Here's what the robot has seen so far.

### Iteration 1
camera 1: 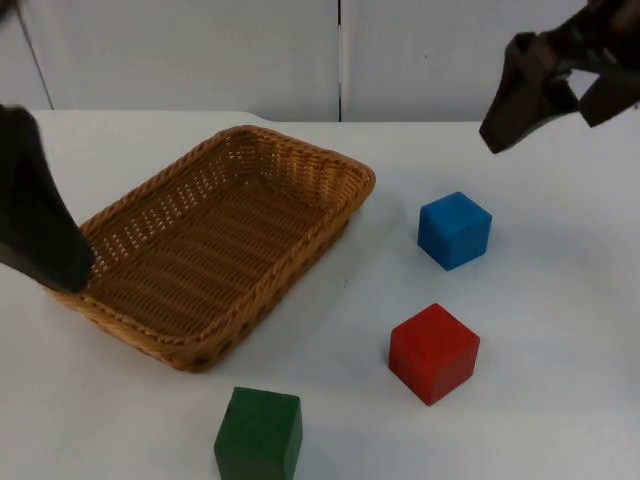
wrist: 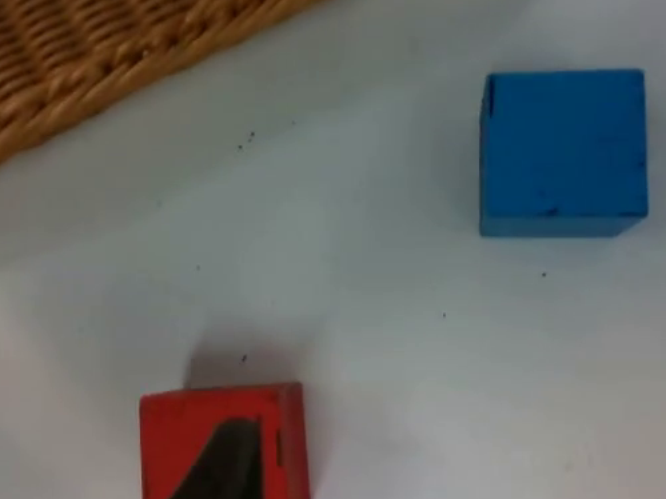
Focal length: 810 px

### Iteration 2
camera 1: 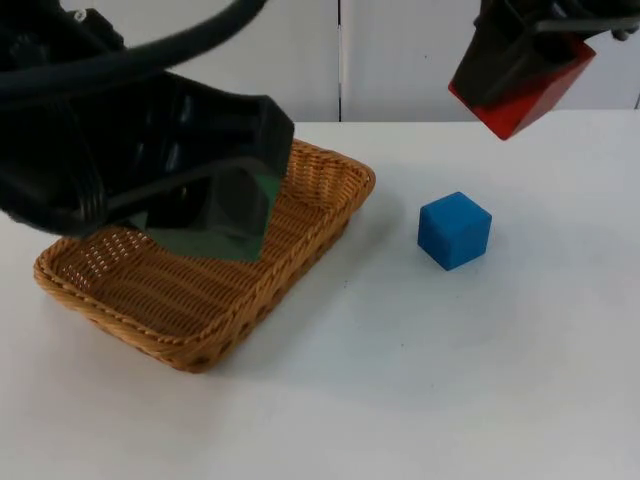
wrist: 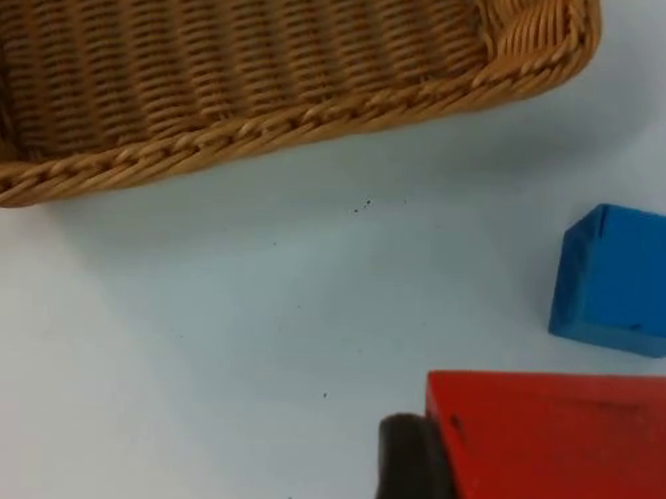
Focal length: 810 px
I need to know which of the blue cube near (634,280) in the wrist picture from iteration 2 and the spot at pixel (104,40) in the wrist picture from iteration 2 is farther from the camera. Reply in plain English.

Out of the blue cube near (634,280) in the wrist picture from iteration 2 and the spot at pixel (104,40) in the wrist picture from iteration 2, the one further from the camera is the spot at pixel (104,40) in the wrist picture from iteration 2.

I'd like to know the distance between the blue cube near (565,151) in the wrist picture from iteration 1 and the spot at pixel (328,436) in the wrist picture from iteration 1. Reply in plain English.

A straight line from the blue cube near (565,151) in the wrist picture from iteration 1 to the spot at pixel (328,436) in the wrist picture from iteration 1 would be 13.6 centimeters long.

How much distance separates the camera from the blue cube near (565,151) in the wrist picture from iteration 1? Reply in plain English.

Measured from the camera, the blue cube near (565,151) in the wrist picture from iteration 1 is 26.5 centimeters away.

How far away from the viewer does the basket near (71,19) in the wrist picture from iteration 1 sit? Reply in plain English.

The scene depth at the basket near (71,19) in the wrist picture from iteration 1 is 33.6 centimeters.

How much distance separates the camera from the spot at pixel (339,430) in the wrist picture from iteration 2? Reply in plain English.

The z-distance from the camera to the spot at pixel (339,430) in the wrist picture from iteration 2 is 35.8 centimeters.

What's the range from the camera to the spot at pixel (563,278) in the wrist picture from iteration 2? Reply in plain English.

The spot at pixel (563,278) in the wrist picture from iteration 2 appears at a camera distance of 36.1 centimeters.

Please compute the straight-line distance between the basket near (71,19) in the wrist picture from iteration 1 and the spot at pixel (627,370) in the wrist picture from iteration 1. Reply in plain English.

Measured point to point, the basket near (71,19) in the wrist picture from iteration 1 and the spot at pixel (627,370) in the wrist picture from iteration 1 are 25.9 centimeters apart.

